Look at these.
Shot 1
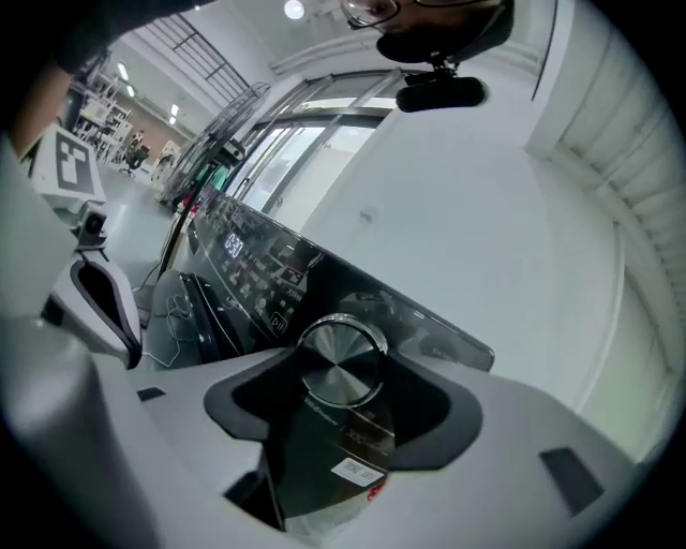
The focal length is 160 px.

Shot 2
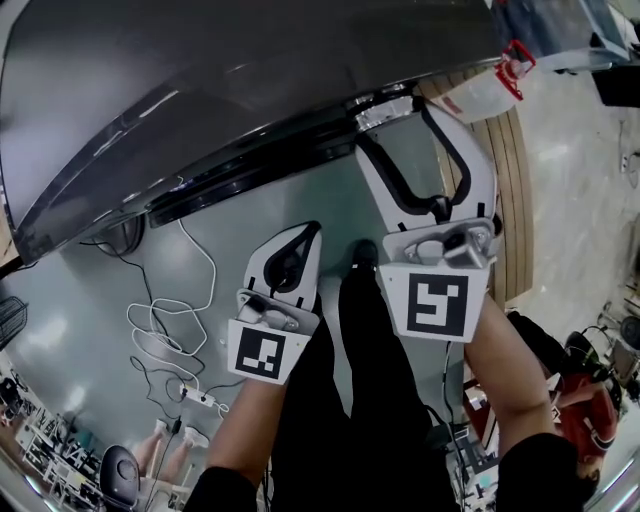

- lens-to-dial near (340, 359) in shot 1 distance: 95 mm
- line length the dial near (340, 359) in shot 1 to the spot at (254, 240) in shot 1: 128 mm
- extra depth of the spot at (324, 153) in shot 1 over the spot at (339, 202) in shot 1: 637 mm
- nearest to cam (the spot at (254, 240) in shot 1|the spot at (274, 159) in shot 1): the spot at (254, 240) in shot 1
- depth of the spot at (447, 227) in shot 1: 811 mm
